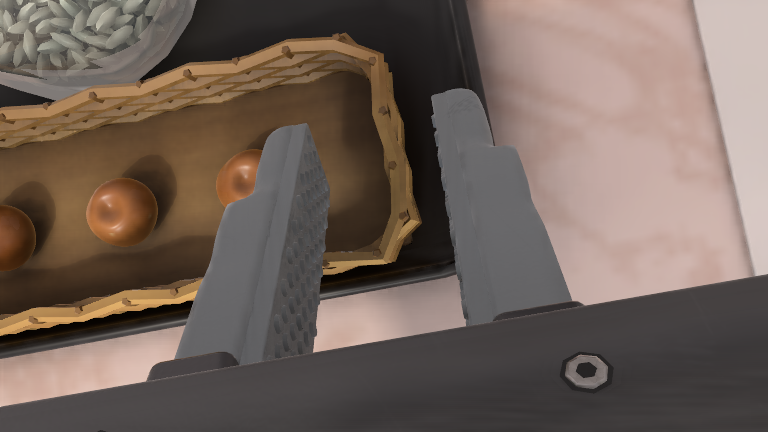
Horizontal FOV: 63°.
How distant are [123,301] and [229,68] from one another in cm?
6.7

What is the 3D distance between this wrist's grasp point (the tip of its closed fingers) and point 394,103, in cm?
2.5

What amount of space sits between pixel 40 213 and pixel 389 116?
116 millimetres

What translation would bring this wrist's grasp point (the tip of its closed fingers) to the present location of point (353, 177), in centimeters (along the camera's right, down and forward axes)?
(-0.7, 0.6, 3.1)

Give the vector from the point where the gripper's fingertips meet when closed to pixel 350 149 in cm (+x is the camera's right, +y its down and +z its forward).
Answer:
(-0.8, -0.2, 3.1)

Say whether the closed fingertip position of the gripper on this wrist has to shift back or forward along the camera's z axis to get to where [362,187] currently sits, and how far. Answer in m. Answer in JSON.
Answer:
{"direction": "forward", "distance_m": 0.030}

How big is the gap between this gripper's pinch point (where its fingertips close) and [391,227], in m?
0.021

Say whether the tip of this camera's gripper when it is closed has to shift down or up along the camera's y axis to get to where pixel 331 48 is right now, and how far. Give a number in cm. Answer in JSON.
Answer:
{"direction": "up", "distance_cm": 2.6}

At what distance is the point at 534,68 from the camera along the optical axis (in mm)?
184

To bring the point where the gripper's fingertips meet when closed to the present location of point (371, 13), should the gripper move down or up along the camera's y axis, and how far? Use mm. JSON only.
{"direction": "up", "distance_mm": 43}

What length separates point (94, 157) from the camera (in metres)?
0.194

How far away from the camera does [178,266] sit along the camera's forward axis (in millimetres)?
189

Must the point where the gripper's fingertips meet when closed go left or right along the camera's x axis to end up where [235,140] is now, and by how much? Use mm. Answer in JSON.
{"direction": "left", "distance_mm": 43}

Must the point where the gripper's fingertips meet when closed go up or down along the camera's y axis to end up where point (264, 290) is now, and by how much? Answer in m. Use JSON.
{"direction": "down", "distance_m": 0.029}

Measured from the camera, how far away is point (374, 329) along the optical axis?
18.8 centimetres

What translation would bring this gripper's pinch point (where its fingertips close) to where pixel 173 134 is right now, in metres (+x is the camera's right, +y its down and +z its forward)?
(-0.062, -0.007, 0.039)

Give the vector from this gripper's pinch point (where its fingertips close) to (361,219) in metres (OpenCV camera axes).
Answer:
(-0.005, 0.018, 0.030)

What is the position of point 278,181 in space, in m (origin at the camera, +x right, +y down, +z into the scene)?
(-0.021, -0.007, 0.127)

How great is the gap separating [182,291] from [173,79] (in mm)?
56

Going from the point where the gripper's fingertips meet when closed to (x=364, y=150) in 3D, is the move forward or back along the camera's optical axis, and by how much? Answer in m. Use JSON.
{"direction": "forward", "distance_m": 0.031}
